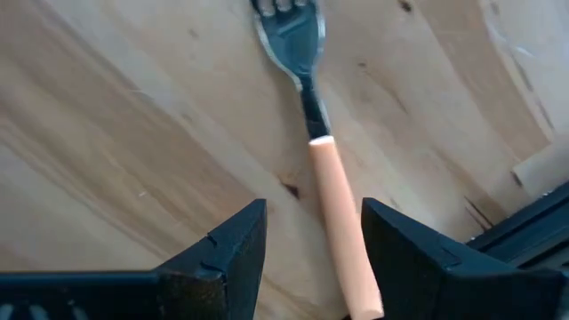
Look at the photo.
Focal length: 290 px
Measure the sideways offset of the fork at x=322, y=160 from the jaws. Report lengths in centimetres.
right by 0.4

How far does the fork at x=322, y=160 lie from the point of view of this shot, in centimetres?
13.0

